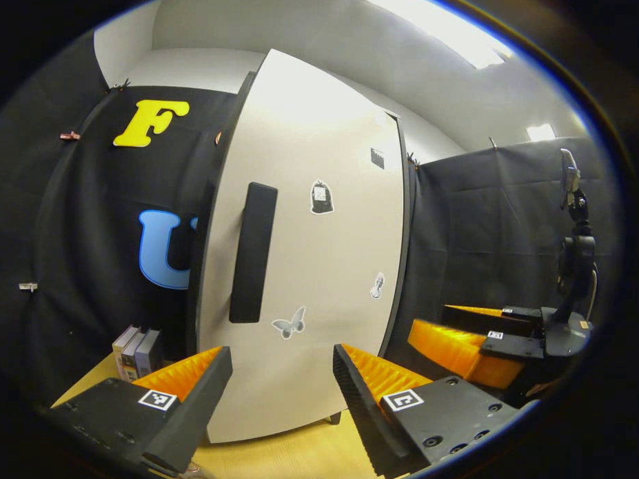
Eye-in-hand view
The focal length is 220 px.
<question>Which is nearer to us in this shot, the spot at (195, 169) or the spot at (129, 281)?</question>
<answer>the spot at (129, 281)</answer>
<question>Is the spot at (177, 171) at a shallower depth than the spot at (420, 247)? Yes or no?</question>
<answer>yes</answer>
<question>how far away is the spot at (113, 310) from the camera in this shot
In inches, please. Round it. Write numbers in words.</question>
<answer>twenty inches</answer>
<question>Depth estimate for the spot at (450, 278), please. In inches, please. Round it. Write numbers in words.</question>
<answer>forty-seven inches</answer>
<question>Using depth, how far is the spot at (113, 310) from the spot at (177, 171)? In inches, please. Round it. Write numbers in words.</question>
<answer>twenty-six inches</answer>
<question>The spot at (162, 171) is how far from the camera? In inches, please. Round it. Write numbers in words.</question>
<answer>twenty-five inches</answer>
